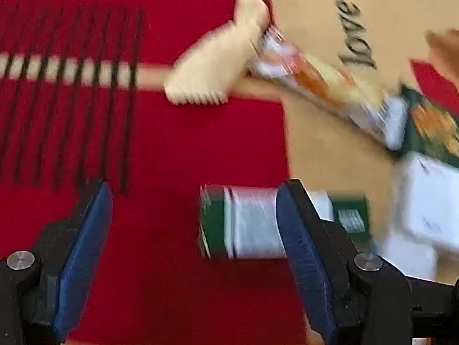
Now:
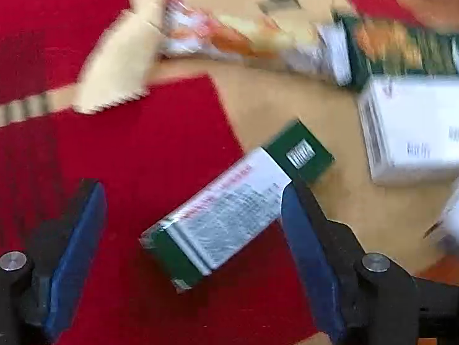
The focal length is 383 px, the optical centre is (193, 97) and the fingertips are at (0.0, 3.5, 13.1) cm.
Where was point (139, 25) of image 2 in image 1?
[240, 38]
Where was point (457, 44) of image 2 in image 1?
out of view
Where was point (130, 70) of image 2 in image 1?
[219, 75]
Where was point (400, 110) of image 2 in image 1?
[429, 188]
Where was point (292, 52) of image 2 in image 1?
[357, 107]
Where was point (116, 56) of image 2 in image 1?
[211, 59]
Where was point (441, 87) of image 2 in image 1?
out of view
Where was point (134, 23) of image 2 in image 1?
[235, 34]
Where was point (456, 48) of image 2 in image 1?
out of view
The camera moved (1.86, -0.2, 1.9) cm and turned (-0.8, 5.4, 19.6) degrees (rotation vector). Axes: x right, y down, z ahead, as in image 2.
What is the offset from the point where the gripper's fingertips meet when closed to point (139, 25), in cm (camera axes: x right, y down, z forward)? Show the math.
In image 1: (240, 38)
Lens distortion: small
Corrected for the turn = (240, 38) rotated by (0.8, -5.4, -19.6) degrees = (181, 27)
Disparity in x = 181 − 139 = 42 px
Pixels from centre = 181 − 193 = -12 px
Depth = (focal length × move right − pixels from centre × move ahead) / disparity = (383 × 1.86 − (-12) × 1.9) / 42 = (712.38 − (-22.8)) / 42 = 735.18 / 42 = 17.5 cm
Right of the camera = (x − centre x) × depth / focal length = (139 − 193) × 17.5 / 383 = -2.5 cm
Down from the camera = (y − centre y) × depth / focal length = (25 − 97) × 17.5 / 383 = -3.3 cm
Offset = (right, down, depth) − fingertips = (-2.5, -3.3, 17.5) − (0.0, 3.5, 13.1) = (-2.5, -6.8, 4.4) cm
Between the fingers? no
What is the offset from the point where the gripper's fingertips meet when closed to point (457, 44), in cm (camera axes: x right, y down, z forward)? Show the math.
In image 1: out of view, so can't triangulate
Depth ≈ 18.5 cm
Right of the camera ≈ 15.5 cm
Down from the camera ≈ -3.1 cm
Offset = (right, down, depth) − fingertips = (15.5, -3.1, 18.5) − (0.0, 3.5, 13.1) = (15.5, -6.6, 5.4) cm
Between the fingers? no
